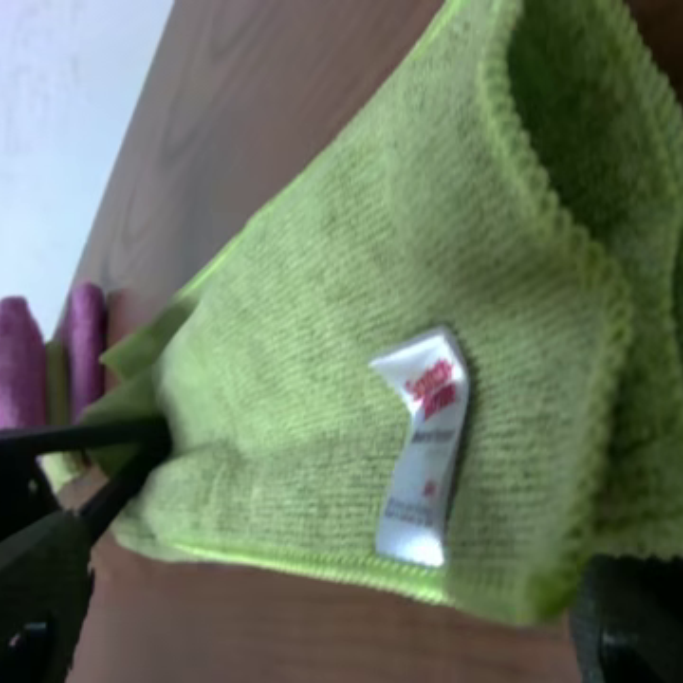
**Compared with the right side of the image, does the left side show less or more of the purple cloth seen at [6, 406]?
[A] less
[B] more**
[B] more

**Is the pixel column number of the purple cloth seen at [6, 406] higher than that of the image's centre column?
[A] yes
[B] no**
[B] no

**Is the fabric seen at [496, 211] more or less of a hazard to an arm working on the left side of the view than to one on the right?
[A] more
[B] less**
[B] less

